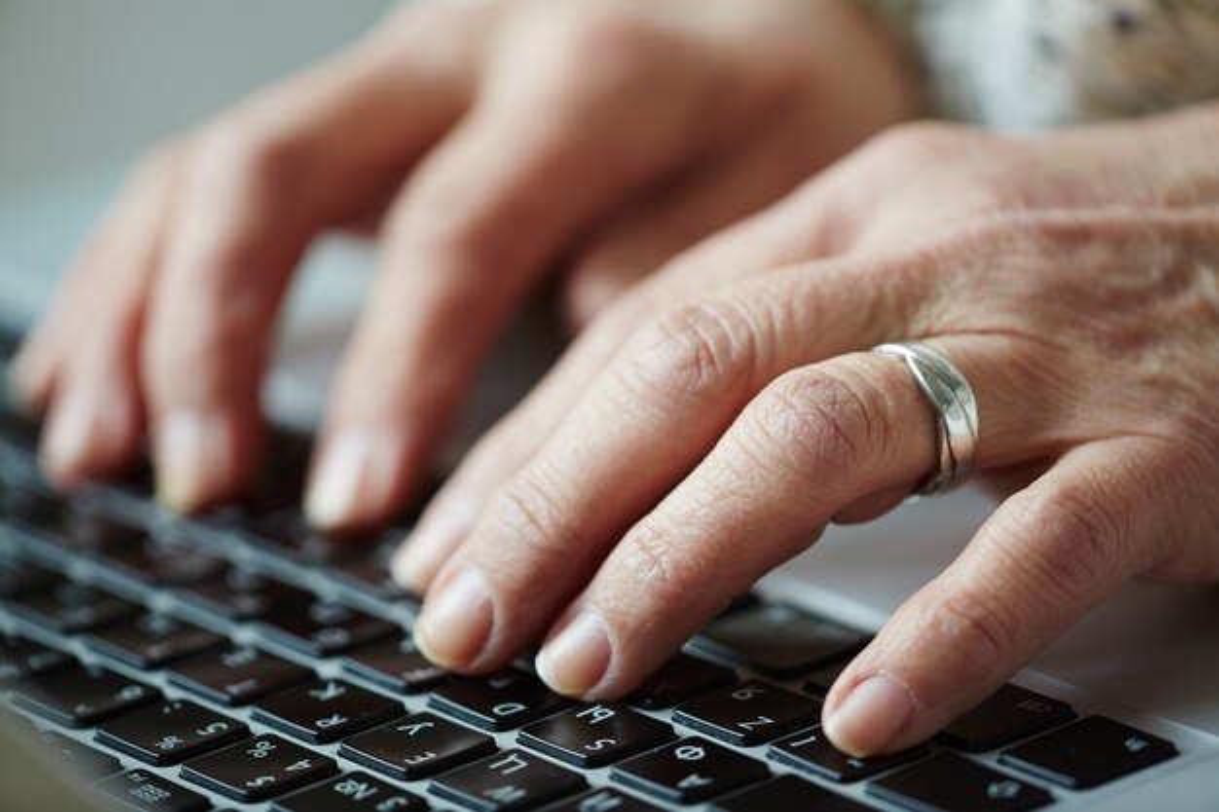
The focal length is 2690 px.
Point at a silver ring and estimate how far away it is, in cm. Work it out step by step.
Location: (947, 411)
Edges: (920, 341), (962, 483)
Size in the image = √((962 − 920)² + (483 − 341)²) = 148 px
Real size ≈ 1.8 cm
Distance from the camera = focal length × real size ÷ size in the image = 2690 × 1.8 ÷ 148 = 32.7 cm
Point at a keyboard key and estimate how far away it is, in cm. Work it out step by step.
Location: (1089, 752)
Edges: (999, 760), (1175, 746)
Size in the image = √((1175 − 999)² + (760 − 746)²) = 177 px
Real size ≈ 1.9 cm
Distance from the camera = focal length × real size ÷ size in the image = 2690 × 1.9 ÷ 177 = 28.9 cm
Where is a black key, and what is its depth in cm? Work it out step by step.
Location: (779, 639)
Edges: (696, 637), (863, 643)
Size in the image = √((863 − 696)² + (643 − 637)²) = 167 px
Real size ≈ 2.0 cm
Distance from the camera = focal length × real size ÷ size in the image = 2690 × 2.0 ÷ 167 = 32.2 cm
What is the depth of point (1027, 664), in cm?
30.8
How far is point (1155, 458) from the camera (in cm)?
31.8
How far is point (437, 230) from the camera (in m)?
0.421
